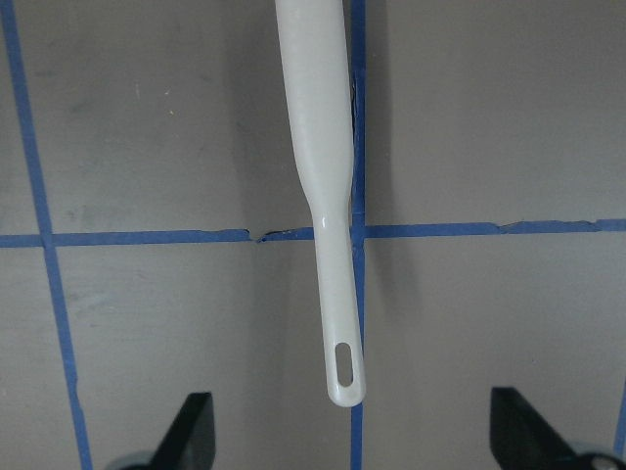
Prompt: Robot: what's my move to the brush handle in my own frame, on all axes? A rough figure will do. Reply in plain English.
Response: The fingertips need to go 0.02 m to the left, 0.17 m up and 0.13 m forward.

